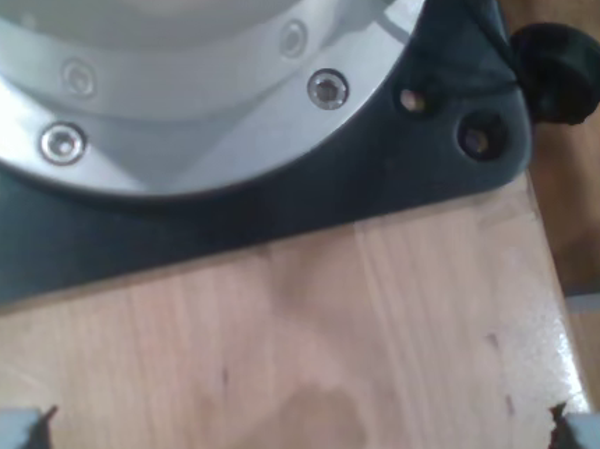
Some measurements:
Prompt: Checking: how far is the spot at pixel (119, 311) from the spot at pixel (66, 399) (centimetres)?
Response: 2.0 cm

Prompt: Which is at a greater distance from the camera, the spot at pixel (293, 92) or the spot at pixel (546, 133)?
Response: the spot at pixel (546, 133)

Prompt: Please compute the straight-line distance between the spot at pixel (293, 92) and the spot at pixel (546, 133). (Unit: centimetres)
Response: 89.9 cm

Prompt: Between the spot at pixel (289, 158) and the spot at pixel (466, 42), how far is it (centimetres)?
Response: 5.3 cm

